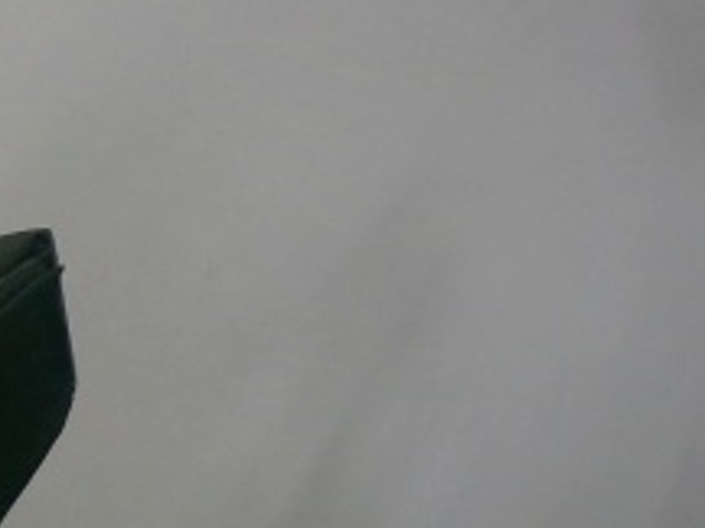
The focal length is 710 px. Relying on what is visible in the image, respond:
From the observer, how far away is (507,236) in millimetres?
222

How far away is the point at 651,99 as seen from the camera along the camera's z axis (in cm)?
24.4

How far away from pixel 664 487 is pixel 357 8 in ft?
0.62

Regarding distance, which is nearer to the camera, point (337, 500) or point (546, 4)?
point (337, 500)

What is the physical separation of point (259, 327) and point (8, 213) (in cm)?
9.0

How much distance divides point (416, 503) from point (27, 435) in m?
0.13

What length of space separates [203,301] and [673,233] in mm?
148

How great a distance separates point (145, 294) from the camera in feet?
0.70

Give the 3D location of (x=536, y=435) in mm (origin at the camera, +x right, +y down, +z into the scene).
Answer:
(51, 48, 196)

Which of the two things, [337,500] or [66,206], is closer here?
[337,500]

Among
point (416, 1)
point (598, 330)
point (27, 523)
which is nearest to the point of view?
point (27, 523)

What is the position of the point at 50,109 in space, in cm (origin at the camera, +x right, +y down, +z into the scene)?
(-10.2, -5.2, 24.1)

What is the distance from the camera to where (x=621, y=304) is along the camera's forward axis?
212 millimetres

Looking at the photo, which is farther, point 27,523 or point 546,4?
point 546,4

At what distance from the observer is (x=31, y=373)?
0.08m

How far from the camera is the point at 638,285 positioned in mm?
215

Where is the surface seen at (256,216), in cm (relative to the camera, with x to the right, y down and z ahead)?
(-3.0, -1.5, 22.4)

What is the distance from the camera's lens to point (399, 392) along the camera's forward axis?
201mm

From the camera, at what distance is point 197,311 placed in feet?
0.69

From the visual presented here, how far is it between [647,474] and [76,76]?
0.729 ft

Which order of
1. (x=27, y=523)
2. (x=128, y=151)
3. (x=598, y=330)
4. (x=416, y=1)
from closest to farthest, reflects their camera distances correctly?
(x=27, y=523), (x=598, y=330), (x=128, y=151), (x=416, y=1)

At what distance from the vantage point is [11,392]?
78 millimetres

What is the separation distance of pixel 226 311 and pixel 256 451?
4.3 centimetres
